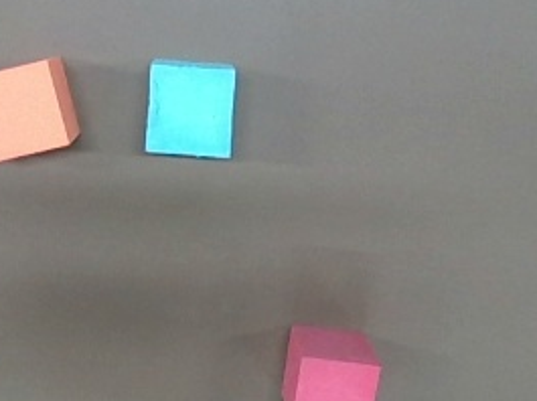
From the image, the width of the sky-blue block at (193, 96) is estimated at 5.7 centimeters.
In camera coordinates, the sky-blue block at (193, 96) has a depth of 52.9 centimeters.
